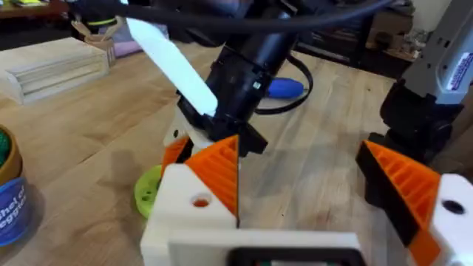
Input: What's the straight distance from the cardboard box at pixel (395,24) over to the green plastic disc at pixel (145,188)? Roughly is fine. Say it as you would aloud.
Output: two thousand thirty-five millimetres
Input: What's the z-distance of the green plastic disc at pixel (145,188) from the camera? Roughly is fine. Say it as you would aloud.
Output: three hundred thirty-two millimetres
